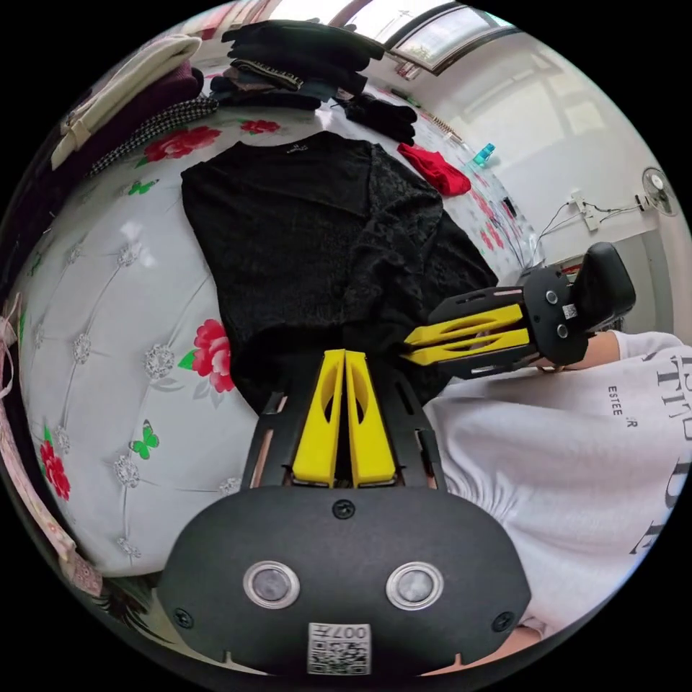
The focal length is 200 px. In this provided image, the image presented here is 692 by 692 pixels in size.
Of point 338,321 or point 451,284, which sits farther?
point 451,284

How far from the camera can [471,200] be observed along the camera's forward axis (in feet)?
1.789

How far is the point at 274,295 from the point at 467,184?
793 mm

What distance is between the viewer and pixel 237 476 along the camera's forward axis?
147 mm

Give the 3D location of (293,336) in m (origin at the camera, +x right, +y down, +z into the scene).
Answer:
(-0.050, -0.013, 0.185)

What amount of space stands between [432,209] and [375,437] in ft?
1.437

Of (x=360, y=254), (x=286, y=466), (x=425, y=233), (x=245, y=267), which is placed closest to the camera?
(x=286, y=466)

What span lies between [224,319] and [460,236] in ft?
1.451

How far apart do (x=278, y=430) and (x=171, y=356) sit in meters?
0.153

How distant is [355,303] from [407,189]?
0.311 m

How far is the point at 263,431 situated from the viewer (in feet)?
0.234

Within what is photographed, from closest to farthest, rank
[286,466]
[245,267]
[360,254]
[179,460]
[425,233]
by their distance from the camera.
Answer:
[286,466] → [179,460] → [245,267] → [360,254] → [425,233]

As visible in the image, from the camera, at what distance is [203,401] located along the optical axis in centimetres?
14.9

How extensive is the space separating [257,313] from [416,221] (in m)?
0.301

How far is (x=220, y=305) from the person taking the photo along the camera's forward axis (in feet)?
0.548

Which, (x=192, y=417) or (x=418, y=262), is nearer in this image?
(x=192, y=417)

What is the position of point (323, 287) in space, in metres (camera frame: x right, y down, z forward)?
(-0.027, -0.068, 0.214)

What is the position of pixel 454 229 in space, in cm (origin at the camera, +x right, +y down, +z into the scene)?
(22.0, -25.0, 34.3)

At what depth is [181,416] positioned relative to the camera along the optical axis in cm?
13.7

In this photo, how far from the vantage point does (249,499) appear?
4.5 cm

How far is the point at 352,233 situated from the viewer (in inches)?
9.65

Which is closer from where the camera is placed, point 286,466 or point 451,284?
point 286,466

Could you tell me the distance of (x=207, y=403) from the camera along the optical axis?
5.93 inches
